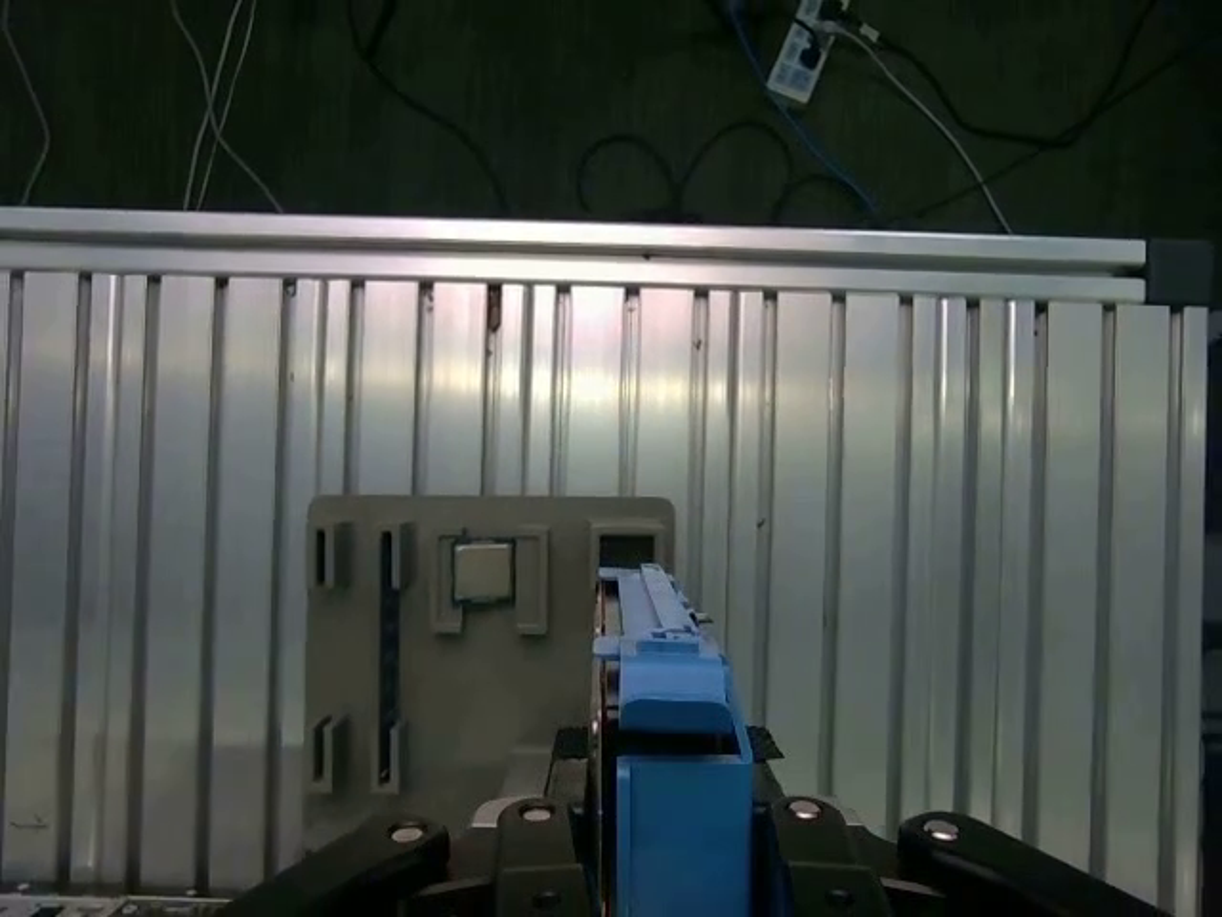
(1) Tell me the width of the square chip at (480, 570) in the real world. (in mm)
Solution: roughly 31 mm
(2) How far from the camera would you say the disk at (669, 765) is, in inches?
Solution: Roughly 5 in from the viewpoint.
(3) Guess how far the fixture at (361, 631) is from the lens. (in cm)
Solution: About 43 cm.
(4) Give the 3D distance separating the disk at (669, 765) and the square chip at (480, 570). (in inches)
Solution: That's roughly 12 in.
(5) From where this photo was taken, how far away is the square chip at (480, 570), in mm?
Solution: Maybe 417 mm.
